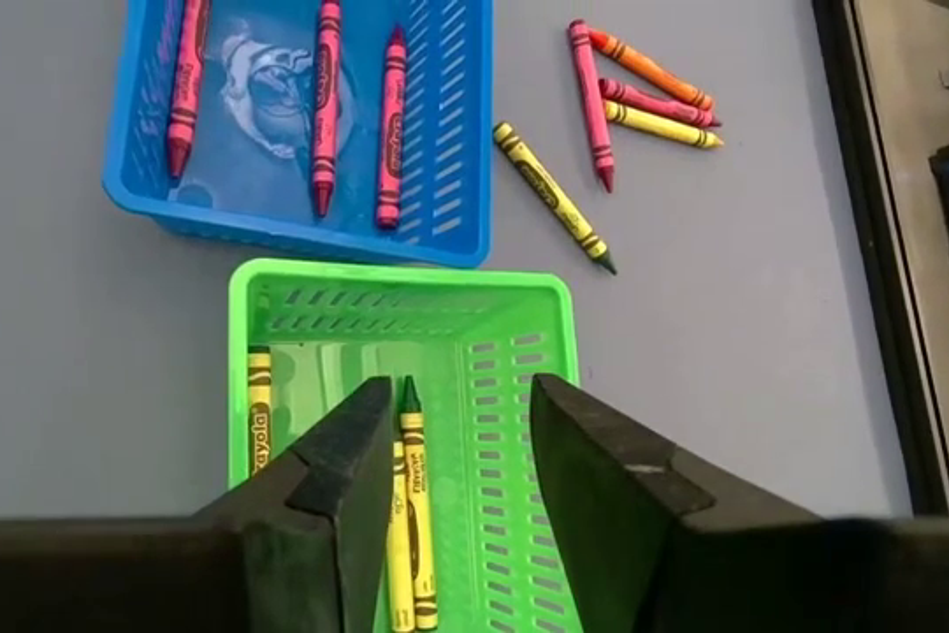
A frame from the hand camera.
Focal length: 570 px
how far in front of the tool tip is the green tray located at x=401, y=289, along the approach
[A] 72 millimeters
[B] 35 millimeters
[A] 72 millimeters
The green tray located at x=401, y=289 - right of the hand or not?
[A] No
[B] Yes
[A] No
